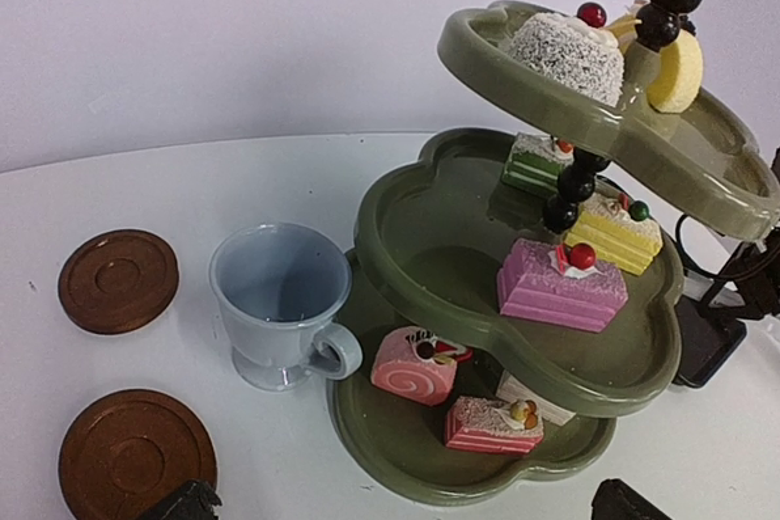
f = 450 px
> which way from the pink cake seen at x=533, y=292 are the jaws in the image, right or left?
Left.
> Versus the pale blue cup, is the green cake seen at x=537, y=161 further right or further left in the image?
Right.
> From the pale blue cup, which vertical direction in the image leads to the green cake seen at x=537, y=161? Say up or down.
Up.
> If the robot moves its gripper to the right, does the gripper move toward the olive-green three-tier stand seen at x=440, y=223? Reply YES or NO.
YES.
